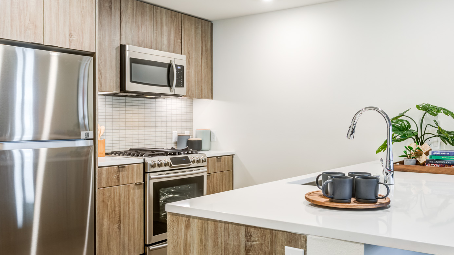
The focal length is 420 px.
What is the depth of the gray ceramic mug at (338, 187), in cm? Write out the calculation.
Endpoints: (321, 189), (352, 189)
Actual span ≈ 11.2 cm
Span in pixels = 352 - 321 = 31 px
Depth = focal length * actual span / span in pixels = 420 * 11.2 / 31 = 151.7 cm
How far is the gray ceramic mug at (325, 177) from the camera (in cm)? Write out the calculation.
Endpoints: (316, 186), (342, 172)
Actual span ≈ 12.1 cm
Span in pixels = sqrt((342 - 316)^2 + (186 - 172)^2) = 30 px
Depth = focal length * actual span / span in pixels = 420 * 12.1 / 30 = 169.4 cm
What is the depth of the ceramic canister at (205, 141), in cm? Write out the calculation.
Endpoints: (203, 129), (203, 150)
Actual span ≈ 23.6 cm
Span in pixels = 150 - 129 = 21 px
Depth = focal length * actual span / span in pixels = 420 * 23.6 / 21 = 472.0 cm
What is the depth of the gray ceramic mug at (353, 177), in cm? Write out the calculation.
Endpoints: (355, 171), (355, 197)
Actual span ≈ 10.9 cm
Span in pixels = 197 - 171 = 26 px
Depth = focal length * actual span / span in pixels = 420 * 10.9 / 26 = 176.1 cm
